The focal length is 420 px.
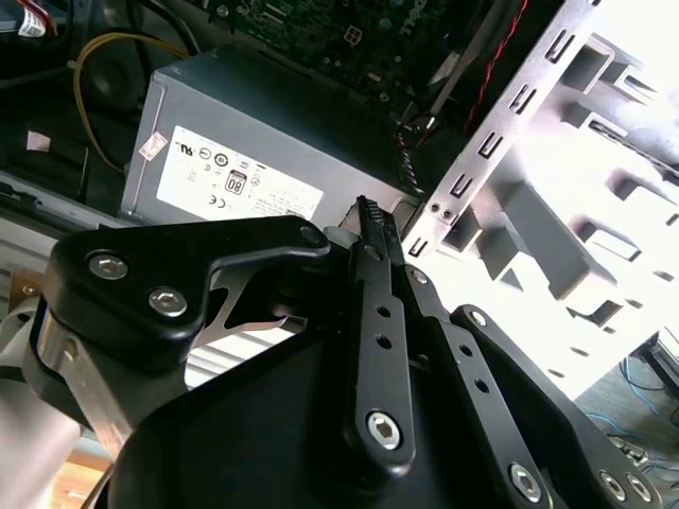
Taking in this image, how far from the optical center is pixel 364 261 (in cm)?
11.7

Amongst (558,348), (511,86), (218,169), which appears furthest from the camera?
(558,348)

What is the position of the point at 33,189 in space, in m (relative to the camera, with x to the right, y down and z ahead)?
(-0.152, -0.031, 0.208)

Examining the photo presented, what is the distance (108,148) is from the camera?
306 mm

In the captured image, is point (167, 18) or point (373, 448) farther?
point (167, 18)

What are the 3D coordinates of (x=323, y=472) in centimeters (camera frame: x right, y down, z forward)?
(-0.2, 3.3, 6.2)

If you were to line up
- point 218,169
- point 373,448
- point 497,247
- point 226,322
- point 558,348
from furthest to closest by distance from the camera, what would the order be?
1. point 558,348
2. point 497,247
3. point 218,169
4. point 226,322
5. point 373,448

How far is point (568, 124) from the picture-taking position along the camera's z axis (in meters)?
0.34

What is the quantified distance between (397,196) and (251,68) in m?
0.14

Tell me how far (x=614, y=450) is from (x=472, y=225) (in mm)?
282

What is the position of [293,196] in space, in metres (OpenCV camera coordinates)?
(-0.023, -0.028, 0.214)

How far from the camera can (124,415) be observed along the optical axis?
2.58 inches

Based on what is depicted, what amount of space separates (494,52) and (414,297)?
0.12 metres

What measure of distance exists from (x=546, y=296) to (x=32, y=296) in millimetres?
557

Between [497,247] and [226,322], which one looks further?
[497,247]

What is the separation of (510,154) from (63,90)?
365 millimetres

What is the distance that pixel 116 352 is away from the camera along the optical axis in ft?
0.24

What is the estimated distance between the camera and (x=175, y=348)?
0.07m

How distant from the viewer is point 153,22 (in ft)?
1.01

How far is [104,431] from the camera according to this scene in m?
0.07

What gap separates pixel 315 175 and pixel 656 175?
320mm

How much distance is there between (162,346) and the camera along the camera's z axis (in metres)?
0.07

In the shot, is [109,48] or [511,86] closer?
[511,86]
